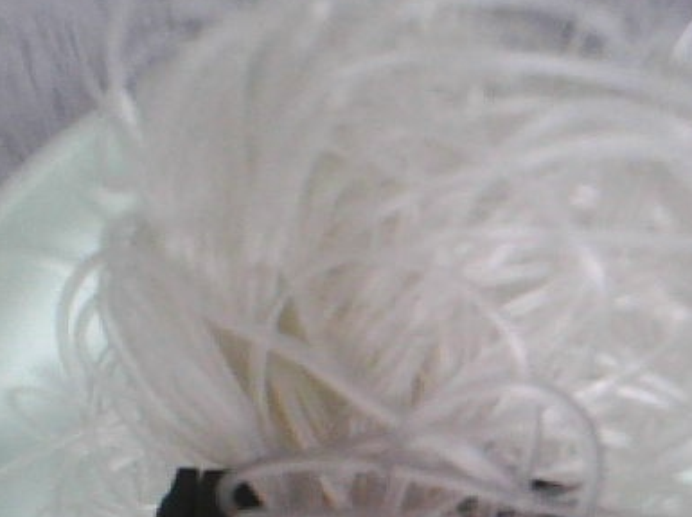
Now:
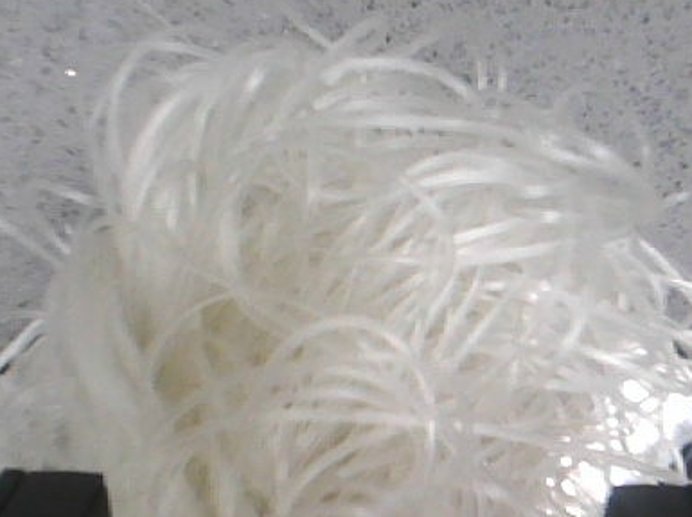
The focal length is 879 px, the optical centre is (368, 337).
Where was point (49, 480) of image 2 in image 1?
on the gripper
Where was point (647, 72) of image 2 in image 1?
out of view
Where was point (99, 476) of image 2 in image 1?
on the gripper
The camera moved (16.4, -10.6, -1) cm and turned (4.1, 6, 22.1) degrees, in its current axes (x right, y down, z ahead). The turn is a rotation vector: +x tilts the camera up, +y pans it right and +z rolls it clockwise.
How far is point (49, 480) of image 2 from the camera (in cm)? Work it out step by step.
In image 1: it moves with the camera, so can't triangulate
Depth ≈ 10.0 cm
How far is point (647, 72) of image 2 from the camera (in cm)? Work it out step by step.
In image 1: out of view, so can't triangulate
Depth ≈ 28.9 cm
